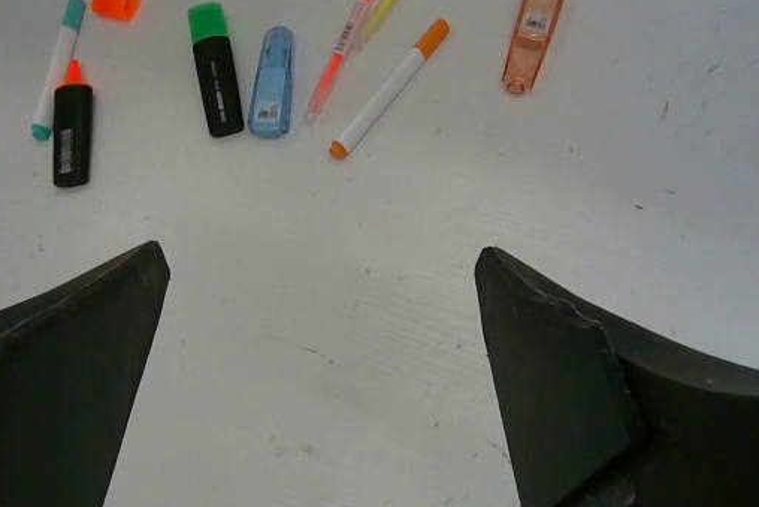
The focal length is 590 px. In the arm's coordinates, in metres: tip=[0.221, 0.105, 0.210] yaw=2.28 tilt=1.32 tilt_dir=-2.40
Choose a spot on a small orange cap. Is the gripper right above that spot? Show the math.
Small orange cap: pixel (435, 36)
Going straight down, the gripper lands at: (383, 370)
Error right in the picture ≈ 0.041 m
Error up in the picture ≈ 0.219 m
Picture right, in the arm's axes = (cos(yaw), sin(yaw)) = (cos(2.28), sin(2.28)) = (-0.651, 0.759)
Picture up, in the arm's axes = (-sin(yaw), cos(yaw)) = (-0.759, -0.651)
Move = error right * picture right + error up * picture up = 0.041 * (-0.651, 0.759) + 0.219 * (-0.759, -0.651) = (-0.193, -0.111) m
New position = tip + move = (0.221, 0.105) + (-0.193, -0.111) = (0.028, -0.006) m
Distance to move = sqrt((-0.193)^2 + (-0.111)^2) = 0.223 m
Lined up (within 0.02 m)? 0.223 >= 0.02, so no
